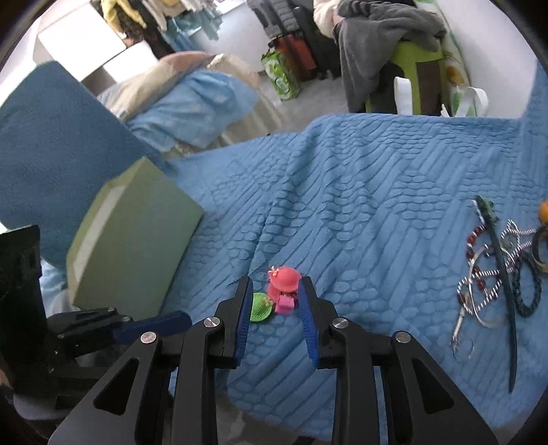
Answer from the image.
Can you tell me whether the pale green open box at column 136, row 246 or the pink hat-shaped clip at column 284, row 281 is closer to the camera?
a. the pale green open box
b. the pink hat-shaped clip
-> b. the pink hat-shaped clip
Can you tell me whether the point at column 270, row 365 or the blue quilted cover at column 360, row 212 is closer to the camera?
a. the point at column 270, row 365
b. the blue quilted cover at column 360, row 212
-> a. the point at column 270, row 365
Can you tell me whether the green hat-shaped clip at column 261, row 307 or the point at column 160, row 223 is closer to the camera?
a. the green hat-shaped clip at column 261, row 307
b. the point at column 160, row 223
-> a. the green hat-shaped clip at column 261, row 307
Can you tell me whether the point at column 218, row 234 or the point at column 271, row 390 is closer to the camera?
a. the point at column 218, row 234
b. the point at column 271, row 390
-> b. the point at column 271, row 390
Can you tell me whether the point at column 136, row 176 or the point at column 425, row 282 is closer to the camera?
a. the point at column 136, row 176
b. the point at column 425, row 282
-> b. the point at column 425, row 282
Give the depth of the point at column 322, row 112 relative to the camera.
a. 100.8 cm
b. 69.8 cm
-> a. 100.8 cm
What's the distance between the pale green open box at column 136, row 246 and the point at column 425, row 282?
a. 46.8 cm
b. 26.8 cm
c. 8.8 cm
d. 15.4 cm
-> b. 26.8 cm
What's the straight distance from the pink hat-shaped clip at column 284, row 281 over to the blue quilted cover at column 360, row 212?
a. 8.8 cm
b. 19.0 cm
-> a. 8.8 cm
